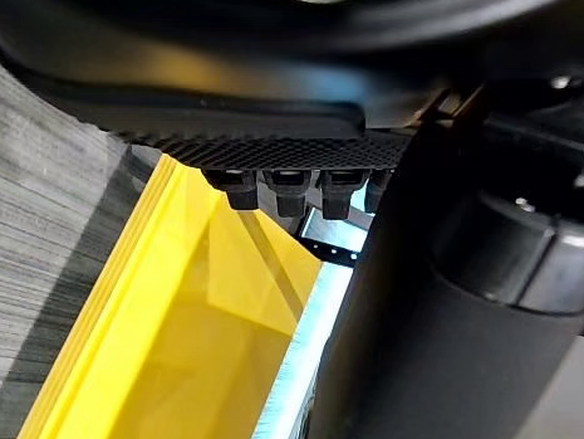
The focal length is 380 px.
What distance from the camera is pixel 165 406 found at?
0.565 meters

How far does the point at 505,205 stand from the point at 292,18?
3.5 centimetres

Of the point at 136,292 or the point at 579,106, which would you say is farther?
the point at 136,292

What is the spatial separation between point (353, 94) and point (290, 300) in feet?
2.398

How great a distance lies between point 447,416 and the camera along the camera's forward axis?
5.9 centimetres

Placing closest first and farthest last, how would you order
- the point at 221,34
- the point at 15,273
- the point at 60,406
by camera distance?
the point at 221,34
the point at 60,406
the point at 15,273

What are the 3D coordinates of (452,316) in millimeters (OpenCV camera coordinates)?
(23, 14, 52)

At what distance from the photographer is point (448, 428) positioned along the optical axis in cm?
6.0

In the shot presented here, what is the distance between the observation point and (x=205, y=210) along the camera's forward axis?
56.3cm

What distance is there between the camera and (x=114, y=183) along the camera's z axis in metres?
0.645

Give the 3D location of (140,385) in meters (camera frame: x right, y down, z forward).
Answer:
(-0.208, 0.229, 0.527)

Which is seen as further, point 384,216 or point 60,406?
point 60,406

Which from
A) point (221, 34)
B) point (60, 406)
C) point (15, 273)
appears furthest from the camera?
point (15, 273)

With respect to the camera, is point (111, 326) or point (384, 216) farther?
point (111, 326)

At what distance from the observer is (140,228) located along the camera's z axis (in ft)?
1.669

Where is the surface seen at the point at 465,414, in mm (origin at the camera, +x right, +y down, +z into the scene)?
(28, 32, 59)

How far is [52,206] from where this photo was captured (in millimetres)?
580

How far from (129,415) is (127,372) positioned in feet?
0.214

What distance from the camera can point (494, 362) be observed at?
5.4 cm

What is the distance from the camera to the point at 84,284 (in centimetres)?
62.9

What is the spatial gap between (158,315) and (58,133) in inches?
11.66

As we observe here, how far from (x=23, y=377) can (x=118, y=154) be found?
0.366 meters

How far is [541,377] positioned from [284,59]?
0.200 ft
